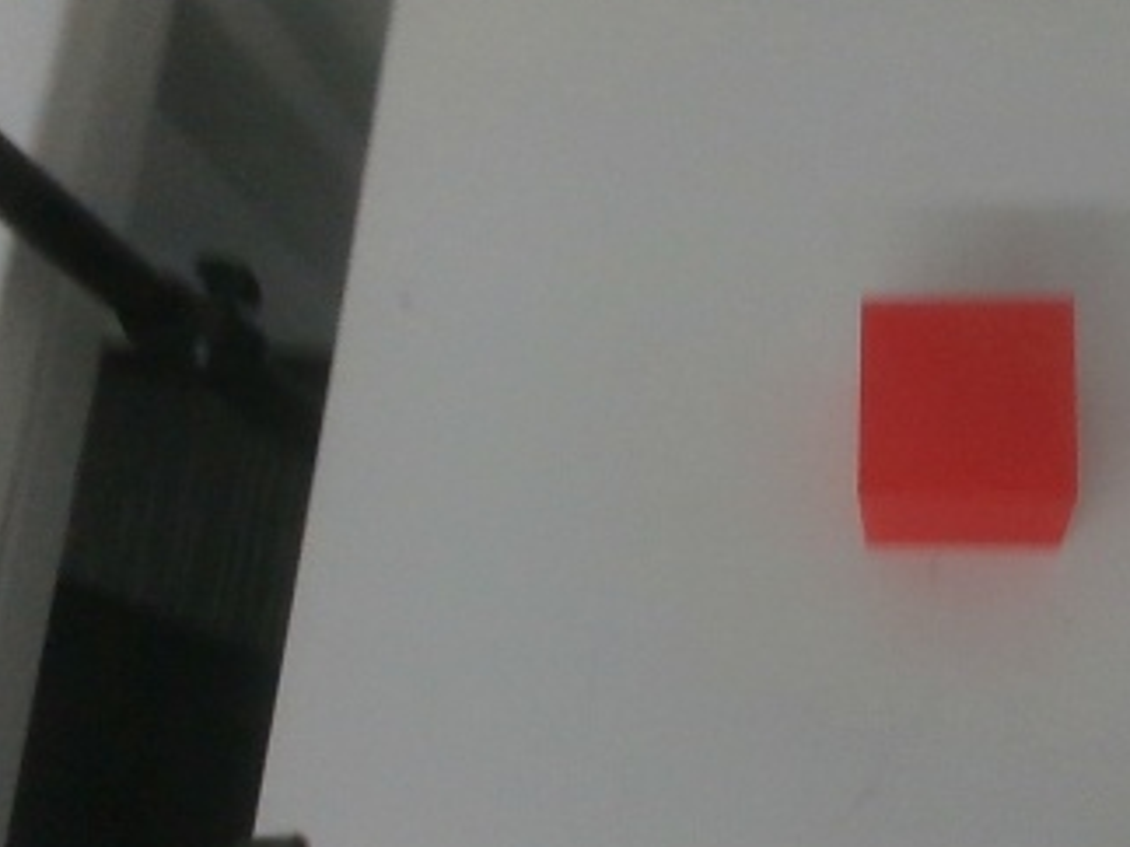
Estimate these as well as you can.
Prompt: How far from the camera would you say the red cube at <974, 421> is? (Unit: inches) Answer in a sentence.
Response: Seen from the camera, the red cube at <974, 421> lies at a depth of 13.9 inches.

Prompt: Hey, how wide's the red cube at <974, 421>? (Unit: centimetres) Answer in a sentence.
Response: The real width of the red cube at <974, 421> is roughly 4.9 centimetres.

